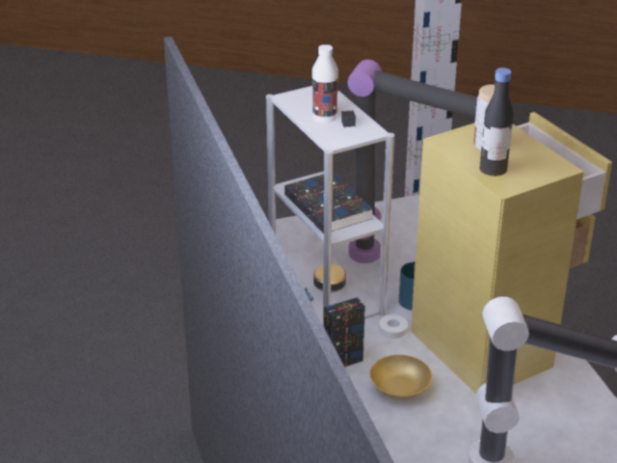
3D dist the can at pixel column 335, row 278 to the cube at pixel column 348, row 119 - 50 centimetres
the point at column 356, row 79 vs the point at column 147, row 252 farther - the point at column 147, row 252
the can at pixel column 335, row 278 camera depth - 306 centimetres
